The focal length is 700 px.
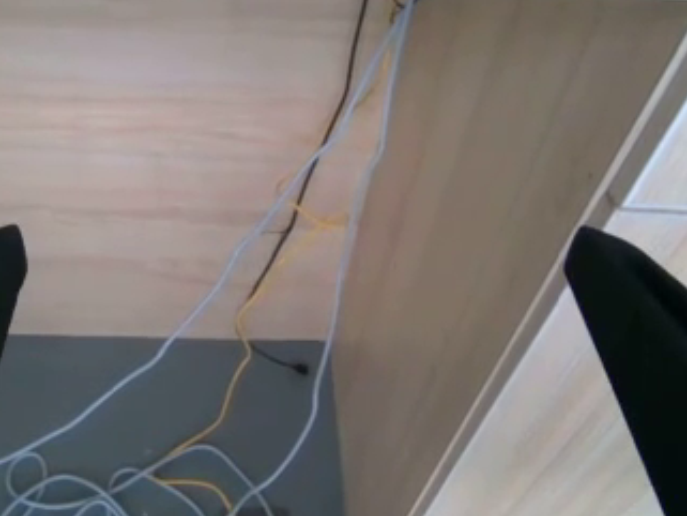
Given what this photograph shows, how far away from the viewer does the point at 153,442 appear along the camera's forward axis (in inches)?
46.16

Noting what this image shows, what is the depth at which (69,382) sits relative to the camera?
1220 millimetres

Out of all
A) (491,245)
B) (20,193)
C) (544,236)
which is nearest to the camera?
(544,236)

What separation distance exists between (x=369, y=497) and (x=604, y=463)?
411 millimetres

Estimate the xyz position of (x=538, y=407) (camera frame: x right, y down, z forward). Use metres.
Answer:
(0.155, 0.121, 0.606)

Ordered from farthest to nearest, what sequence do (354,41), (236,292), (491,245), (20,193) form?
(236,292) → (20,193) → (354,41) → (491,245)

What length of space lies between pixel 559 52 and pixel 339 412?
810 millimetres

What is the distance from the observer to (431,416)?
773mm

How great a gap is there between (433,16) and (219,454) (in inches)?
29.70

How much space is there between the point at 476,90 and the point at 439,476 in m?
0.37

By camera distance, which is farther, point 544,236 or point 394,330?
point 394,330

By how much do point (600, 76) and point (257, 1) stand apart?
19.59 inches

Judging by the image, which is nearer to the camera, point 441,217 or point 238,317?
point 441,217

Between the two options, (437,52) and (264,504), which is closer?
(437,52)

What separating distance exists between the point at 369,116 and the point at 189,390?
1.897 feet

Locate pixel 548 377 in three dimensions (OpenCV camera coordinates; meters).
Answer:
(0.154, 0.092, 0.573)

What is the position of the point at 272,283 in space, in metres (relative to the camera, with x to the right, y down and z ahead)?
(-0.119, 0.044, 1.215)

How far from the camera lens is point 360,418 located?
3.533ft

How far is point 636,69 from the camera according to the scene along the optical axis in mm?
437

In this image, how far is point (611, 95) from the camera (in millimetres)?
463

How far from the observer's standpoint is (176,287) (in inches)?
47.60

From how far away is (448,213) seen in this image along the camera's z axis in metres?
0.74

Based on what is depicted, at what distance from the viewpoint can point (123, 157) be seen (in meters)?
1.00
